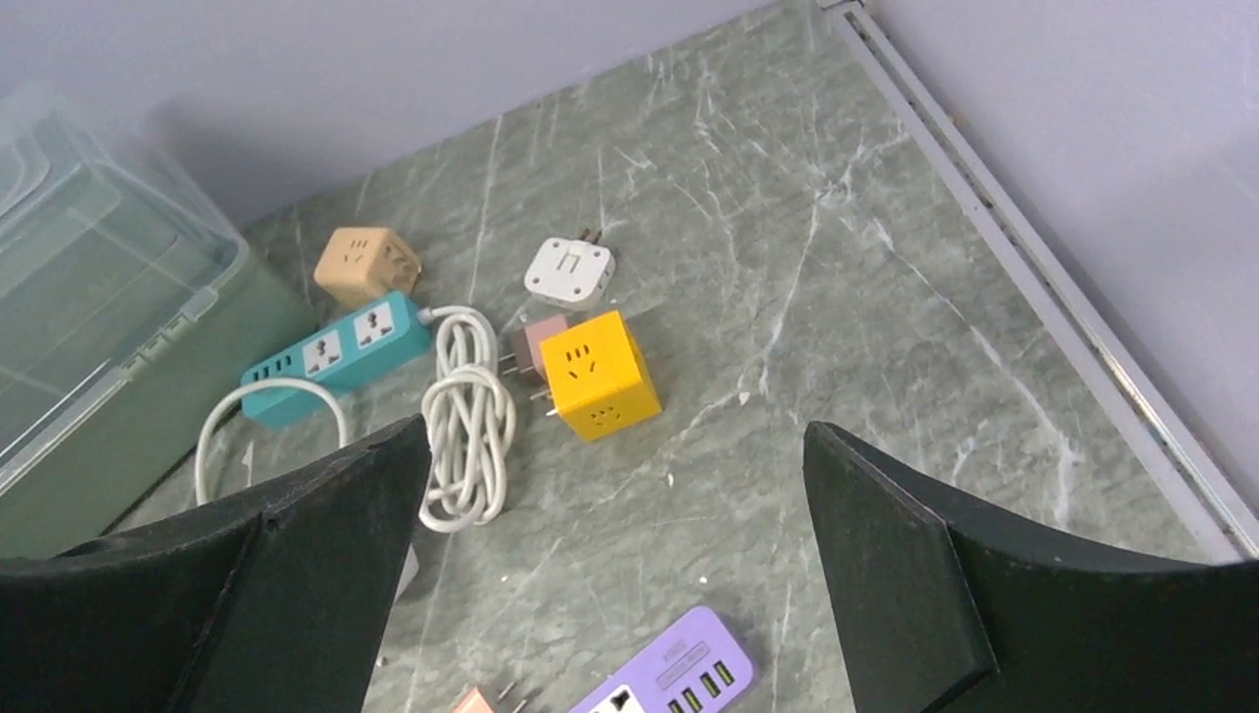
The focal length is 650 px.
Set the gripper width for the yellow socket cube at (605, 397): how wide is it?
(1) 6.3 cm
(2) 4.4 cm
(1)
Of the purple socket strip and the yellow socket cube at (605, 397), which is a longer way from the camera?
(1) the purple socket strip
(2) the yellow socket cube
(2)
